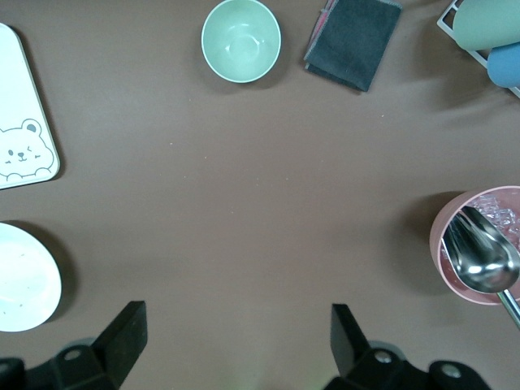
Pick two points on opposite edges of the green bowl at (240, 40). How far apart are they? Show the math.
Actual size ≈ 12.1 cm
Edge pixels: (201, 41), (280, 41)
Apparent size = 280 − 201 = 79 px
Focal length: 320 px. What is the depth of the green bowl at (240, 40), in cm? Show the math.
Depth = focal length × actual size ÷ apparent size = 320 × 12.1 ÷ 79 = 49.0 cm
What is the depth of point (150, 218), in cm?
59.2
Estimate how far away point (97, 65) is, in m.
0.535
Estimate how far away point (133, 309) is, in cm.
13.7
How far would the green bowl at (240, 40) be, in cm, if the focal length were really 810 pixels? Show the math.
Depth = focal length × actual size ÷ apparent size = 810 × 12.1 ÷ 79 = 124.1 cm
